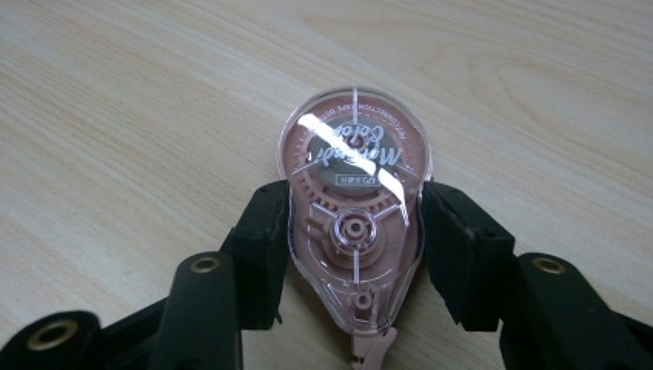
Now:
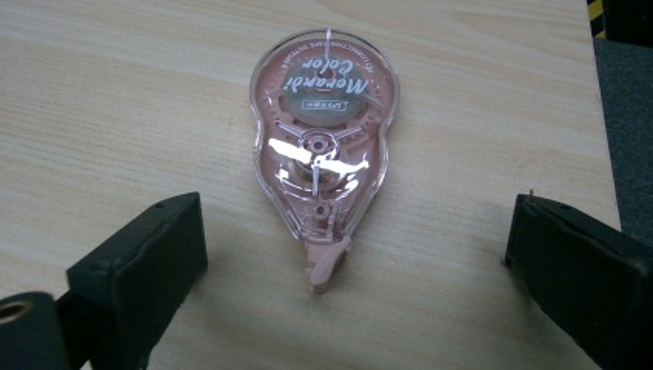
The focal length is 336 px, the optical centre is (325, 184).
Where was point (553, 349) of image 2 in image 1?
out of view
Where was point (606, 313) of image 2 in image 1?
on the gripper
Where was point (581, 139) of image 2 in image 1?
out of view
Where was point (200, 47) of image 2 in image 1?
[596, 232]
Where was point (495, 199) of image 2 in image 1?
out of view
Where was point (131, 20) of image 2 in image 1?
[496, 165]
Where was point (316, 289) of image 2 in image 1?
moved
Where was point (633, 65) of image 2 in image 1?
out of view
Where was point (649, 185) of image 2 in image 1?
out of view
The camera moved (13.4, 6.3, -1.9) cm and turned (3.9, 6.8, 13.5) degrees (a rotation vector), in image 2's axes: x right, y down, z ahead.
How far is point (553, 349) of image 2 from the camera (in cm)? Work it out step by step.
Same point in image 1: out of view, so can't triangulate
Depth ≈ 9.0 cm
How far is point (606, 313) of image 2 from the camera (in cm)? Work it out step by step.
Same point in image 1: it moves with the camera, so can't triangulate
Depth ≈ 6.0 cm
